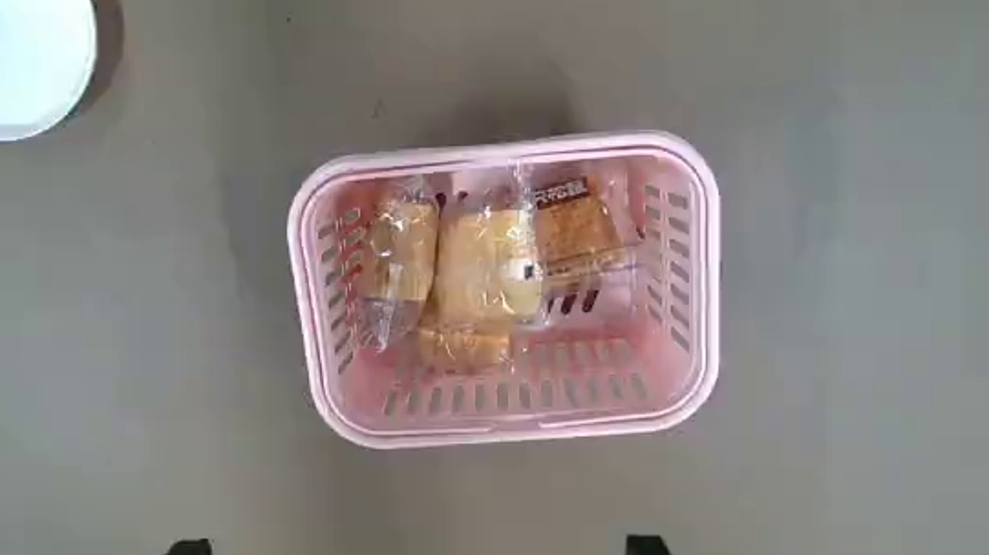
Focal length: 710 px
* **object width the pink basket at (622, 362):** 27 cm
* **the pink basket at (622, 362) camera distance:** 56 cm
